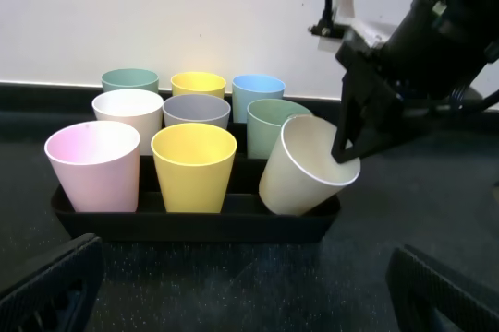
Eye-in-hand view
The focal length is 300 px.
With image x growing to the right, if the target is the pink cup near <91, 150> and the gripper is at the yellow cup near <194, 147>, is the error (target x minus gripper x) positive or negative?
negative

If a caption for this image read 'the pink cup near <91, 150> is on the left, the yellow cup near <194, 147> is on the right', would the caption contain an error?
no

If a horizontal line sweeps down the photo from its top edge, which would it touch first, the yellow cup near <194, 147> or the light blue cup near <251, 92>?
the light blue cup

